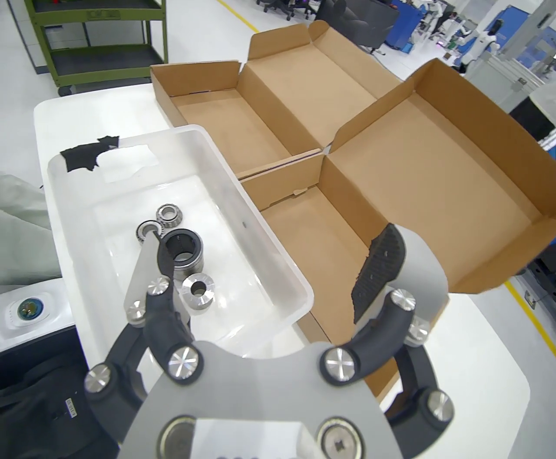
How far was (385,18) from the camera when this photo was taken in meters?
2.456

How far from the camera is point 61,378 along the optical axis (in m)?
0.423

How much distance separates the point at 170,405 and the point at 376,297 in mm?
79

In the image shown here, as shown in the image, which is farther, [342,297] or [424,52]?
[424,52]

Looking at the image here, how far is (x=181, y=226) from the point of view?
328mm

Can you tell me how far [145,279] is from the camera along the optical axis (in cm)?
8.8

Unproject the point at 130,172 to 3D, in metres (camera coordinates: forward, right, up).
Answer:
(0.305, -0.208, 0.070)

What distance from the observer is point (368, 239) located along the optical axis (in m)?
0.380

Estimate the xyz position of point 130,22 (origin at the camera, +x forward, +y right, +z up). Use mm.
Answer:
(1173, -861, 1218)

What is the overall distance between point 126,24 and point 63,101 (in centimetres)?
132.7

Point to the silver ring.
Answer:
(197, 290)

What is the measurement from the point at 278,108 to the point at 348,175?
22.3cm

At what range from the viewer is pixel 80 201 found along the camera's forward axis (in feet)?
0.932

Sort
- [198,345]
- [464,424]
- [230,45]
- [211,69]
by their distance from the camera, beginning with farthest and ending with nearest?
[230,45]
[211,69]
[464,424]
[198,345]

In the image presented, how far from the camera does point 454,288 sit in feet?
0.968

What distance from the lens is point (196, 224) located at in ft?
1.100

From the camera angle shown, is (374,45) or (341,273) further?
(374,45)

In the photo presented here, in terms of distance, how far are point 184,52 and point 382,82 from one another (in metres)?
1.823
